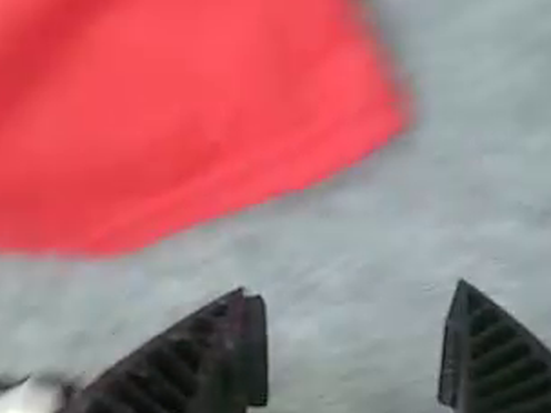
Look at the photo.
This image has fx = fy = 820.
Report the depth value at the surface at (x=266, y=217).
About 22.1 centimetres.
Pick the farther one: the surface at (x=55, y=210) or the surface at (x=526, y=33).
The surface at (x=55, y=210).
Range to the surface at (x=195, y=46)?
About 20.0 centimetres.
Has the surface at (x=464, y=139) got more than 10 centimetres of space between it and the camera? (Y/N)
Y.
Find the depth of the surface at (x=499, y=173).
About 20.9 centimetres.
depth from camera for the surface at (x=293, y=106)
About 20.4 centimetres.
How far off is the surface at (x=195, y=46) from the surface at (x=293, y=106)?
About 2.8 centimetres.
